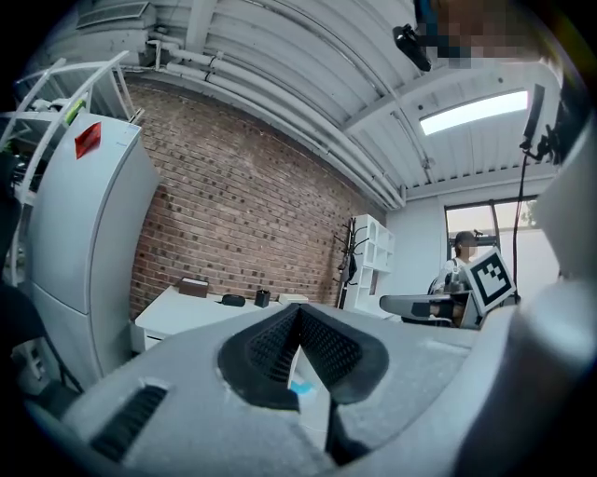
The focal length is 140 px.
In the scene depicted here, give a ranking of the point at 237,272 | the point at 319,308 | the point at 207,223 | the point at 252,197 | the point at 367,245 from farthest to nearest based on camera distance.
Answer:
the point at 367,245 > the point at 252,197 > the point at 237,272 > the point at 207,223 > the point at 319,308

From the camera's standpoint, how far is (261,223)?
126.3 cm

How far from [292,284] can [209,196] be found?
1131 mm

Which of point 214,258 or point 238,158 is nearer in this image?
point 214,258

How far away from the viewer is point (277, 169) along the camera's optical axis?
1.386 metres

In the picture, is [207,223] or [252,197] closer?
[207,223]

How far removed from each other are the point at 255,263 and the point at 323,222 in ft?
3.073

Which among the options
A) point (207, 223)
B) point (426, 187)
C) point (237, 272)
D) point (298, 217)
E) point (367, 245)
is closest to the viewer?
point (207, 223)

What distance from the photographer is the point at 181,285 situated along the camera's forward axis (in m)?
0.768

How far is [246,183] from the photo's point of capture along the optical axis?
1.200 meters

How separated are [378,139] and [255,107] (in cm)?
164.5

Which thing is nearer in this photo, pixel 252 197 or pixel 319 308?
pixel 319 308

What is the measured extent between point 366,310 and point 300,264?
93.2cm

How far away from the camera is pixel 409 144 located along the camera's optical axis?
151.1 cm

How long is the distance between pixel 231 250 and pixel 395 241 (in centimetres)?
271.8

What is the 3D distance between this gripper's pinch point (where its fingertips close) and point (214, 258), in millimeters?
1142

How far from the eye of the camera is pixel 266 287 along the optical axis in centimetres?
124.7

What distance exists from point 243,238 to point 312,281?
2.958 ft

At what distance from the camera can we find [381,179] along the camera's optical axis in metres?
1.851

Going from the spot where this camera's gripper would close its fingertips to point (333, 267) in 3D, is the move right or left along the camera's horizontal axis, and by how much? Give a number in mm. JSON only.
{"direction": "right", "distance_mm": 443}

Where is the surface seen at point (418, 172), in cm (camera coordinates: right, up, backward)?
(213.6, 110.4, -193.8)

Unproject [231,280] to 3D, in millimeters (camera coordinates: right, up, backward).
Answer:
(-554, -387, -1081)

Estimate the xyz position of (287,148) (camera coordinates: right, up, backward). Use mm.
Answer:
(-120, 992, -1471)

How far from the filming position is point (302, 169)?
5.149 ft

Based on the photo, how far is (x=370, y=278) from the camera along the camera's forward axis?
1694mm

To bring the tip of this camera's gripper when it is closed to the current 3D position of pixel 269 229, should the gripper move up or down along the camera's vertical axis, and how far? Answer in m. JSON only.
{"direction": "up", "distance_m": 0.100}

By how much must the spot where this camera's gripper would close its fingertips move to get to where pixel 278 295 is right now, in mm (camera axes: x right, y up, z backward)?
(-202, -547, -1197)
